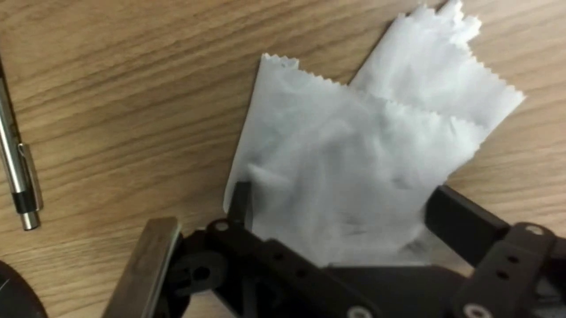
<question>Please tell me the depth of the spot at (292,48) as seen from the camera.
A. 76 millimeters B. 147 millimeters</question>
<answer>B.</answer>
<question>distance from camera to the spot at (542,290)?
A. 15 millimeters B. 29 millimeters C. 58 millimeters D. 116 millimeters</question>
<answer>D.</answer>
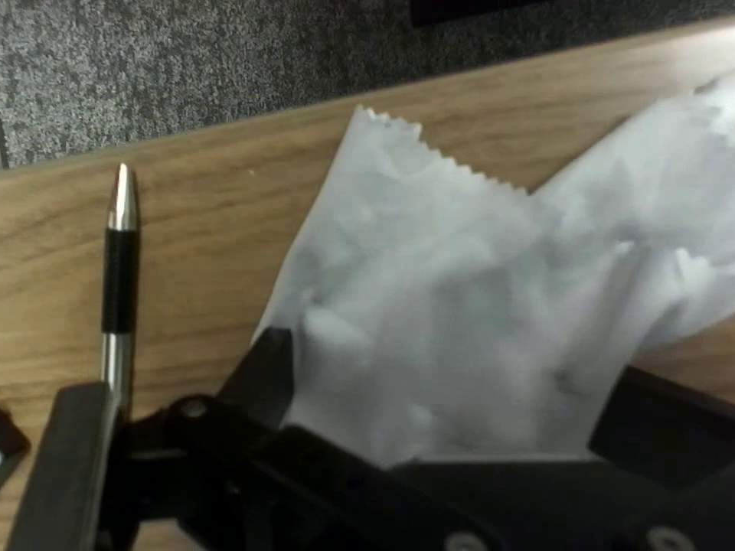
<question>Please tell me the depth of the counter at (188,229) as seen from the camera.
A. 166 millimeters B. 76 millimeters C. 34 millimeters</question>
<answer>A.</answer>
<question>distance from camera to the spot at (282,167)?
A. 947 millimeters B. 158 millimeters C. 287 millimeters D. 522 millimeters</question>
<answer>B.</answer>
